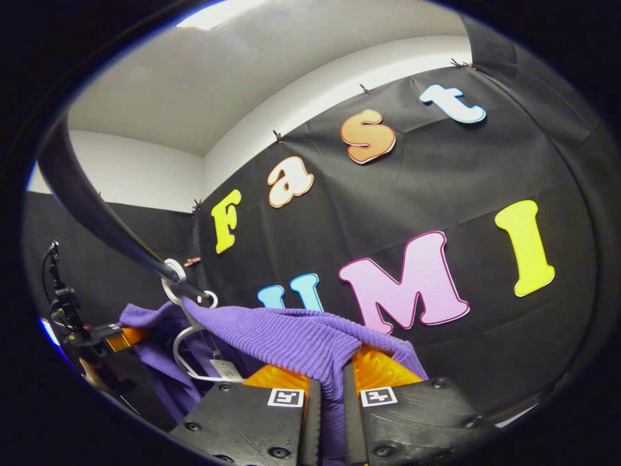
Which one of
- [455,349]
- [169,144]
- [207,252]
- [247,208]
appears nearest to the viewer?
[455,349]

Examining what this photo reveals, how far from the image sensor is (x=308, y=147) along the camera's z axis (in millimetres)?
800

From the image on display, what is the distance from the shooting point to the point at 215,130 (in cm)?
189.6

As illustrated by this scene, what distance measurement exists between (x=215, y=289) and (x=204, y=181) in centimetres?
149.8

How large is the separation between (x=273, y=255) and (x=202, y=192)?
1577 mm

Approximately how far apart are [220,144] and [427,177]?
2176 mm

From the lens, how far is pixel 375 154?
0.62m

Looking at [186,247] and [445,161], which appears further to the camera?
[186,247]

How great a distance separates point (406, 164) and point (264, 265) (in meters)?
0.67

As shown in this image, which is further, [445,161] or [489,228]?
[445,161]

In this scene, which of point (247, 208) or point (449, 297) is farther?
point (247, 208)

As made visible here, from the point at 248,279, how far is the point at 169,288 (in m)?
0.69

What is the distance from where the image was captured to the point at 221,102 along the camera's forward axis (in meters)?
1.56

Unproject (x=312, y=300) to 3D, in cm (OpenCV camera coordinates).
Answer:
(0.5, 25.6, 65.9)

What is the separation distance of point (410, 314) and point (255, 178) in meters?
0.89

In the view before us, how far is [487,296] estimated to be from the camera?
35.1 cm

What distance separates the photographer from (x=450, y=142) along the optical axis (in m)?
0.47

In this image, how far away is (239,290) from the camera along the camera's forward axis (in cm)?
88.6

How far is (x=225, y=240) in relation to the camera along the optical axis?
3.242 feet

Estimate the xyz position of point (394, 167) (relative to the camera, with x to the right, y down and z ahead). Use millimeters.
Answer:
(258, -232, 576)

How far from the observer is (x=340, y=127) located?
0.72 m

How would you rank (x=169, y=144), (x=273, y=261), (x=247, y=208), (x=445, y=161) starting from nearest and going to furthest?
(x=445, y=161) → (x=273, y=261) → (x=247, y=208) → (x=169, y=144)

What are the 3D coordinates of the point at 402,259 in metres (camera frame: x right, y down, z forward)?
(0.245, 0.079, 0.509)
